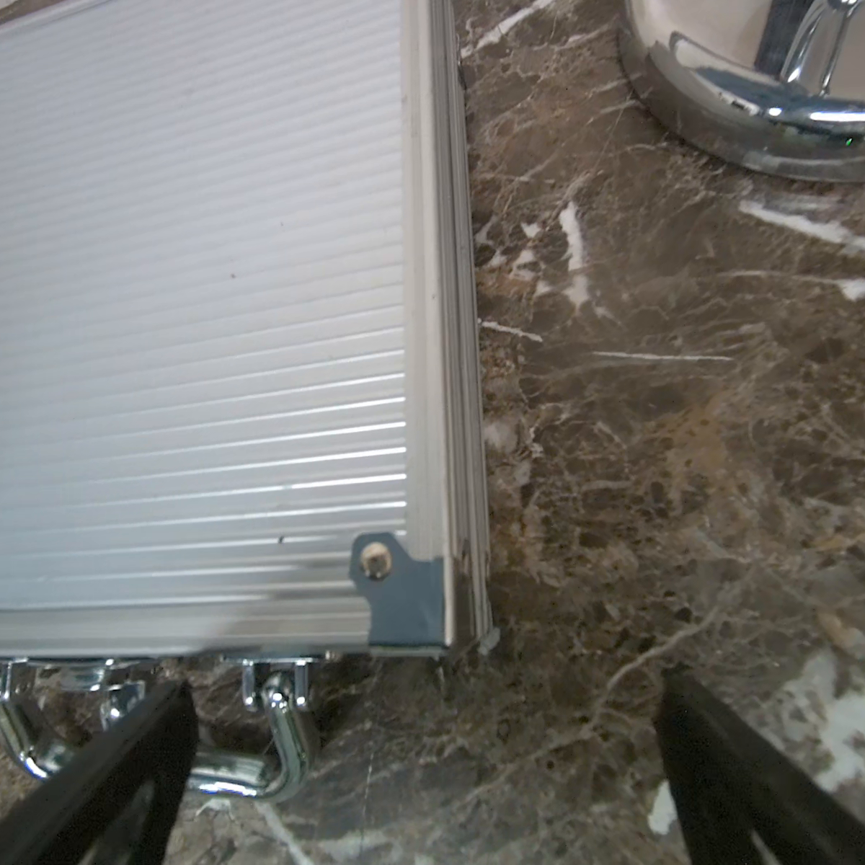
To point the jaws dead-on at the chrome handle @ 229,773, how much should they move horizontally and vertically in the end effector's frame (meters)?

Shift 0.060 meters left and 0.064 meters down.

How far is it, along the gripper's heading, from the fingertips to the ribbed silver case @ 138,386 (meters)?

The ribbed silver case @ 138,386 is 0.046 meters ahead.

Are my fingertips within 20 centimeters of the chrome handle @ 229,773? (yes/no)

yes

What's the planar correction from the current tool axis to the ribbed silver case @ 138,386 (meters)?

Shift 0.070 meters left and 0.044 meters up.

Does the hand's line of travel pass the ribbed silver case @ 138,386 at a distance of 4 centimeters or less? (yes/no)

no

